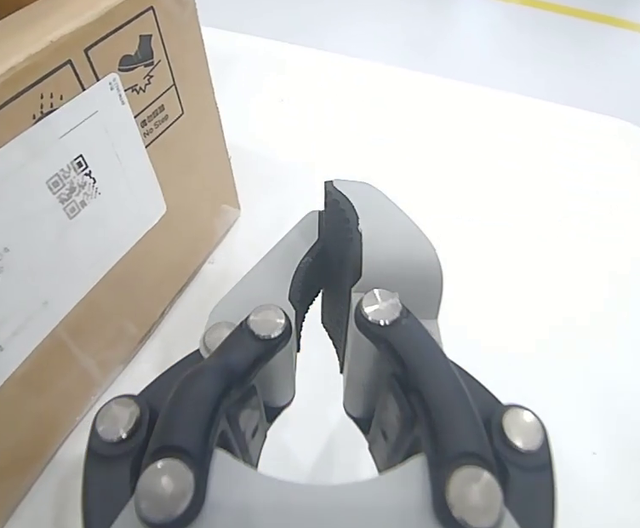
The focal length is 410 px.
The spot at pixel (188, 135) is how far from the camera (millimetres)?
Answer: I'd say 191 mm.
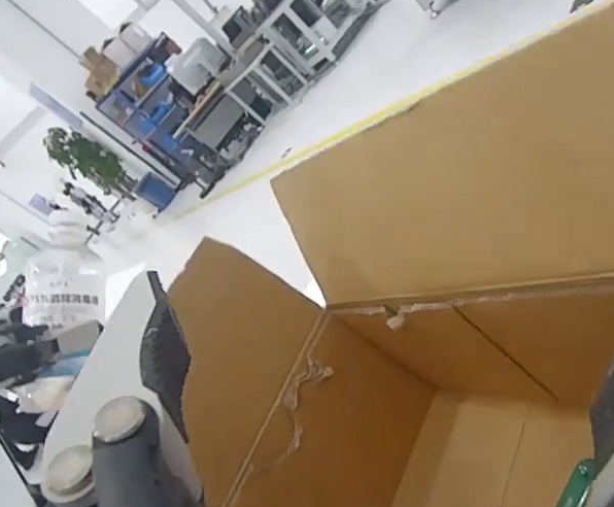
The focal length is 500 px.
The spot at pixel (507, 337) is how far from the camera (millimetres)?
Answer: I'd say 308 mm.
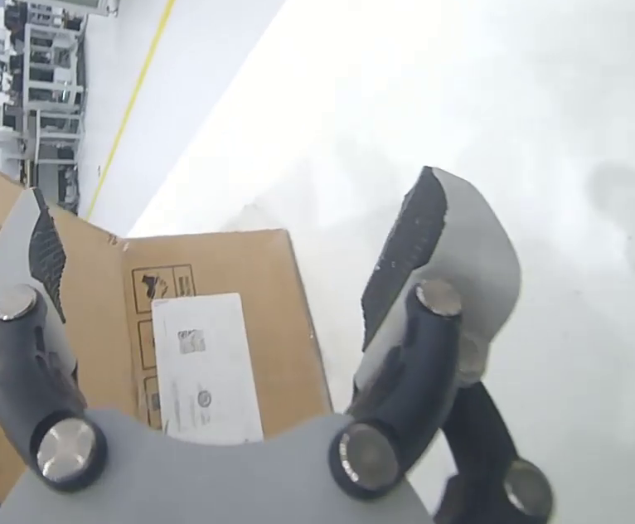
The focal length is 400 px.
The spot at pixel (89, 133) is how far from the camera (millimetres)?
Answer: I'd say 4081 mm.
